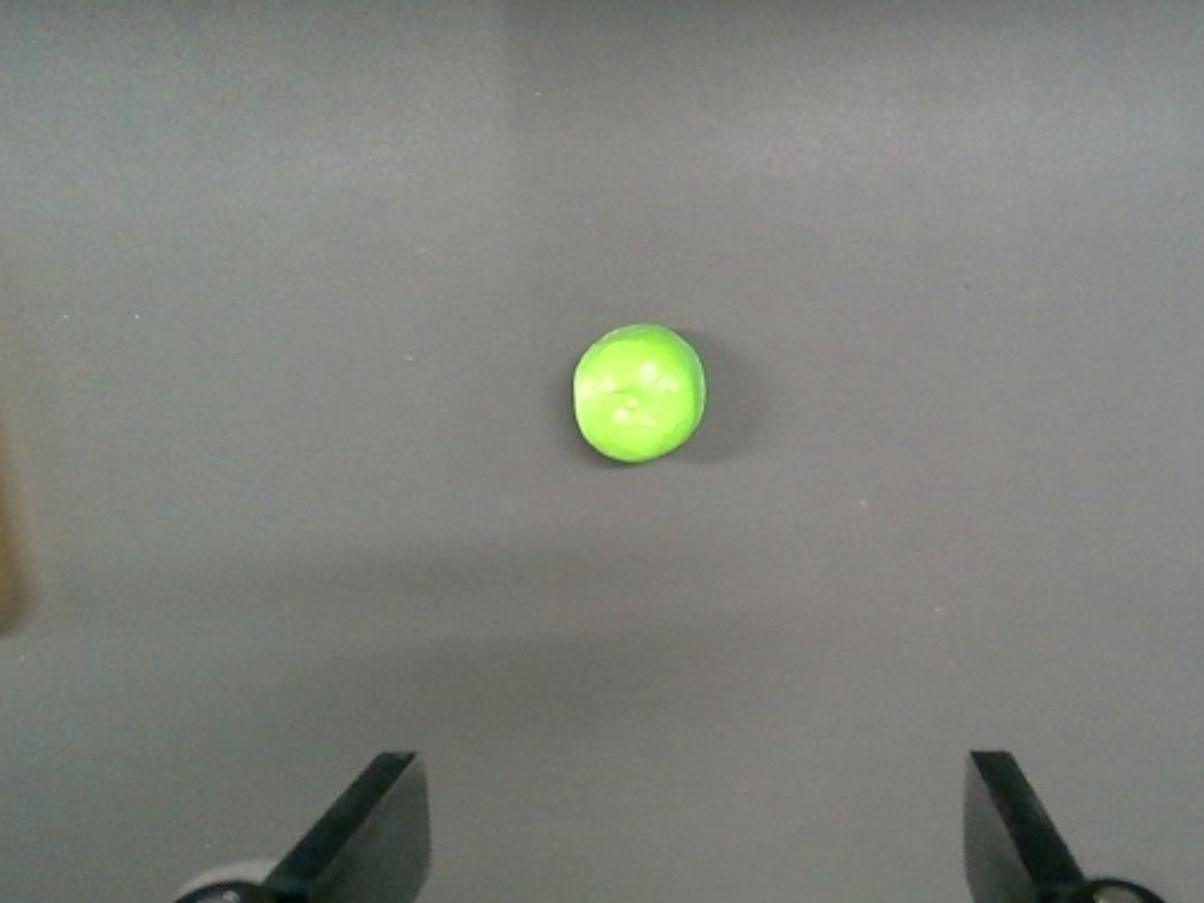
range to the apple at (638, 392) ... 496 mm.
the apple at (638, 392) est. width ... 74 mm.
